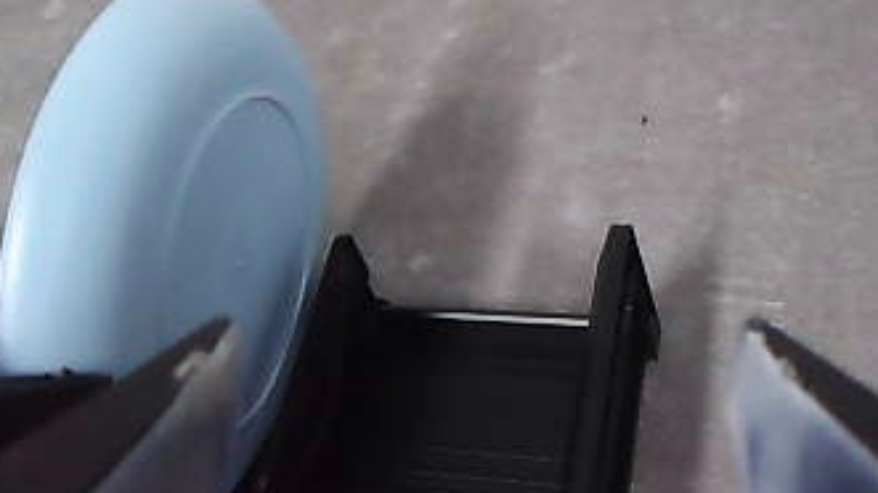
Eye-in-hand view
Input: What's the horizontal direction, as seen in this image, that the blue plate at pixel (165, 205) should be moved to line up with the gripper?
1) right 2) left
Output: 1)
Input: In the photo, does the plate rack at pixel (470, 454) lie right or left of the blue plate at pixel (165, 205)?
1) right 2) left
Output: 1)
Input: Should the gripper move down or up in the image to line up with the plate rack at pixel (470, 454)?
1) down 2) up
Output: 1)
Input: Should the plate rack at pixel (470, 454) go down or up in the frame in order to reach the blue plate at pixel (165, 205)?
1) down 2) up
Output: 2)
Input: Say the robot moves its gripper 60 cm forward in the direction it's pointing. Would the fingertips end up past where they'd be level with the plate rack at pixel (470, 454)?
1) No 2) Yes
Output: 2)
